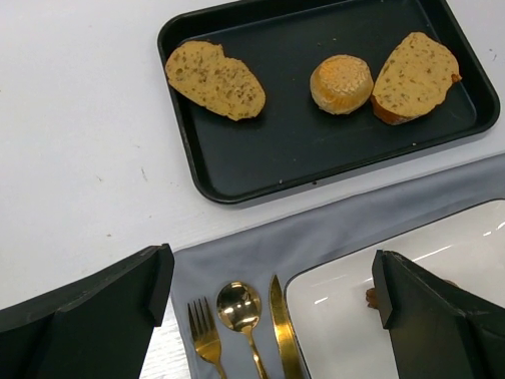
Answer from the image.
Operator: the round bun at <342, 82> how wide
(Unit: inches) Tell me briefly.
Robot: About 2.6 in across.
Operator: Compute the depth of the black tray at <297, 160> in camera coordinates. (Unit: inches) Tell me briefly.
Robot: Maybe 16.6 in.
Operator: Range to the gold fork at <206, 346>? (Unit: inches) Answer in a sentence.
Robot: The camera is 14.2 in from the gold fork at <206, 346>.
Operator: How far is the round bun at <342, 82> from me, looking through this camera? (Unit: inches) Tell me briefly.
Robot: Estimated at 16.2 in.
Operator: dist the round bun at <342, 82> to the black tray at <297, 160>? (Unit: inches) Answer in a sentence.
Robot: My estimate is 3.7 in.
